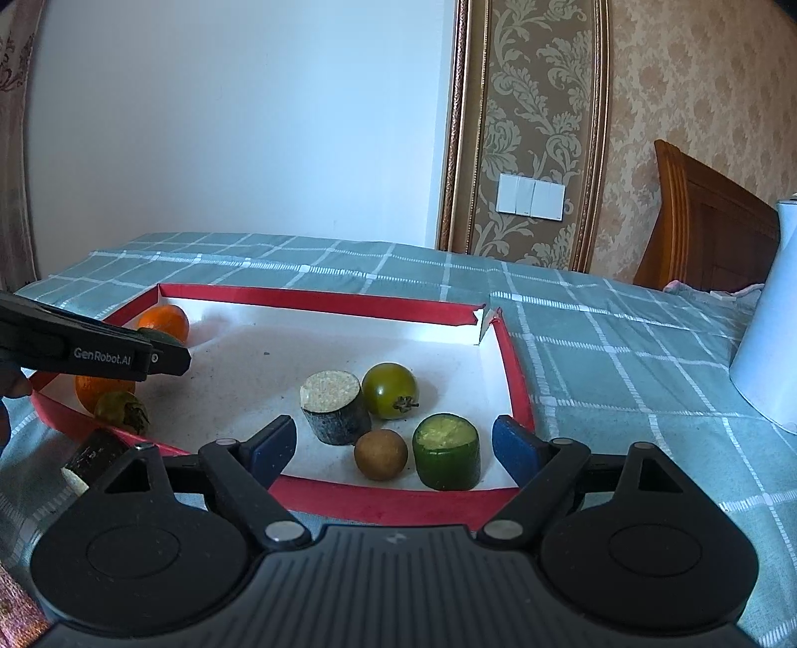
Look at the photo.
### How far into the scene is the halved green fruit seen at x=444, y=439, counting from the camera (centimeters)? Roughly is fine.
17cm

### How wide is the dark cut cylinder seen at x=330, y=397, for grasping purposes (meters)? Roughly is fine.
0.03m

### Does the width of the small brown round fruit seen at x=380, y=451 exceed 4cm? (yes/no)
no

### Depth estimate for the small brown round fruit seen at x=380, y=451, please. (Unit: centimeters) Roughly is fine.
17cm

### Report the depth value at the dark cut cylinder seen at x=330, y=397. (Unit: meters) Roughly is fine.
0.19m

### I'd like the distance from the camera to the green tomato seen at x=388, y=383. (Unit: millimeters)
209mm

